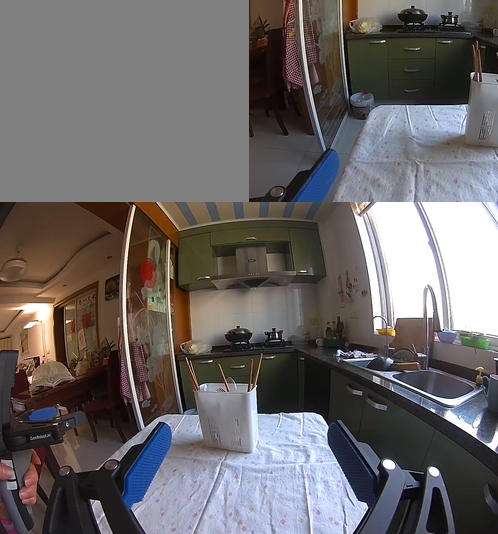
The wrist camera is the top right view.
<question>Which one is deeper in the image, the surface at column 336, row 65 or the surface at column 280, row 102?</question>
<answer>the surface at column 280, row 102</answer>
<question>Which one is deeper in the image, the surface at column 454, row 2 or the surface at column 288, row 144?</question>
<answer>the surface at column 454, row 2</answer>
<question>Which one is deeper in the image, the surface at column 439, row 84 or the surface at column 307, row 22?</question>
<answer>the surface at column 439, row 84</answer>
